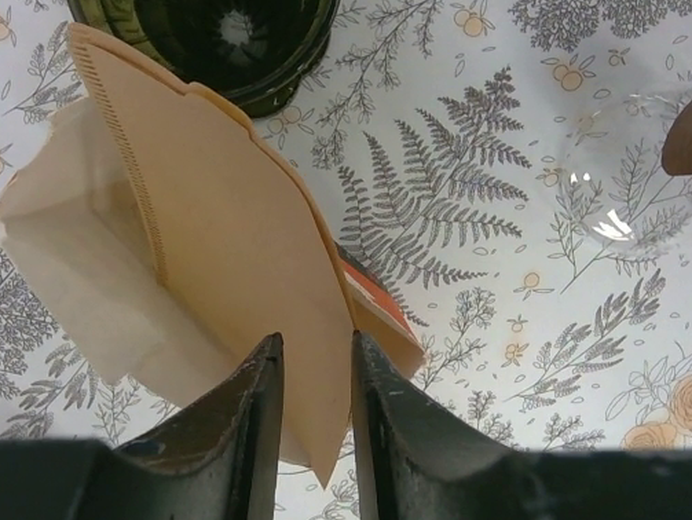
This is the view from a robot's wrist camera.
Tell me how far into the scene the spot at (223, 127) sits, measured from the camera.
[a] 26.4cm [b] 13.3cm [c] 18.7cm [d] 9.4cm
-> b
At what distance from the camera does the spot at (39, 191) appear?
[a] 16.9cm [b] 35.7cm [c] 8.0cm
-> a
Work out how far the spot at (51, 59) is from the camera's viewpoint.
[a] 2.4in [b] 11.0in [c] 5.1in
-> b
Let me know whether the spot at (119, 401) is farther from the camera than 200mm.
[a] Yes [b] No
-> a
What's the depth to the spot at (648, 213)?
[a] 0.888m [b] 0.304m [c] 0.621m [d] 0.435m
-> b
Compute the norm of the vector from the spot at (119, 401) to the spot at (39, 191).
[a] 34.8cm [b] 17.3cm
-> b
